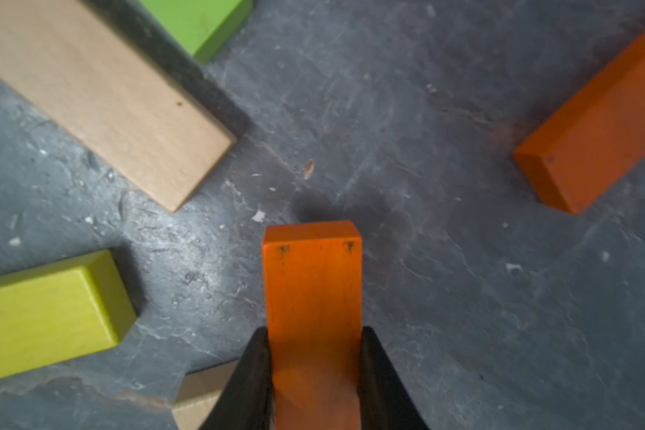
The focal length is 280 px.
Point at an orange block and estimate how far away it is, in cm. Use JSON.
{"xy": [310, 253], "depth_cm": 8.2}
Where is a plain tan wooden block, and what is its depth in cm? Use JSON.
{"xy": [3, 8], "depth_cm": 7.5}
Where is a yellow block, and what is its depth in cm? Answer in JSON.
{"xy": [20, 321], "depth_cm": 9.0}
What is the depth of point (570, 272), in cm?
13.4
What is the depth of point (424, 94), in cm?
10.7
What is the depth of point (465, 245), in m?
0.122
